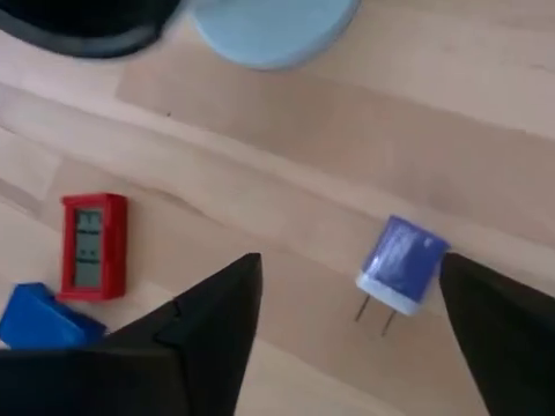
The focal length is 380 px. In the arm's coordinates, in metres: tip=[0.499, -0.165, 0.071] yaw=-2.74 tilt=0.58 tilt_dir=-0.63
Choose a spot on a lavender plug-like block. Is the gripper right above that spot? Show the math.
Lavender plug-like block: pixel (402, 265)
Spot straight below the gripper: (385, 265)
Offset right in the picture ≈ 0.007 m
Offset up in the picture ≈ -0.001 m
Picture right, in the arm's axes = (cos(yaw), sin(yaw)) = (cos(-2.74), sin(-2.74)) = (-0.920, -0.391)
Picture up, in the arm's axes = (-sin(yaw), cos(yaw)) = (0.391, -0.920)
Move = offset right · picture right + offset up · picture up = 0.007 · (-0.920, -0.391) + (-0.001) · (0.391, -0.920) = (-0.007, -0.002) m
Goal = tip + move = (0.499, -0.165) + (-0.007, -0.002) = (0.492, -0.167) m
Length of the move = √((-0.007)² + (-0.002)²) = 0.007 m
Lined up (within 0.02 m)? 0.007 < 0.02, so yes
